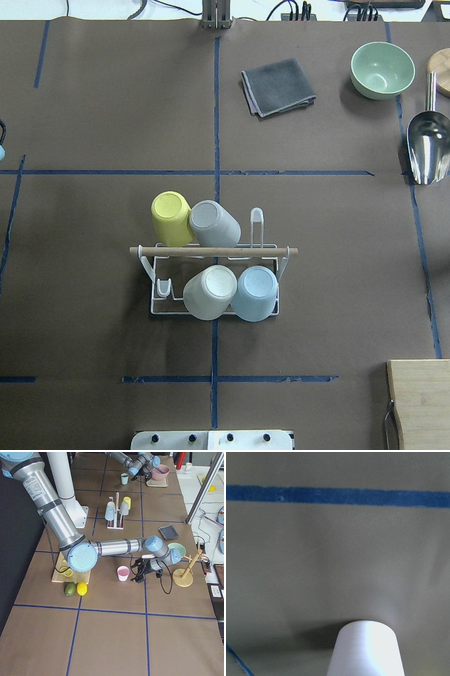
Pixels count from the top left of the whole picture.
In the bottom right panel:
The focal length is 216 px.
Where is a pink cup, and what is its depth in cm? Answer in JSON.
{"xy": [366, 648], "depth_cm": 17.8}
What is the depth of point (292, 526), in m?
0.135
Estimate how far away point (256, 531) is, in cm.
13.9
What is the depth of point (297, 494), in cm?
12.0
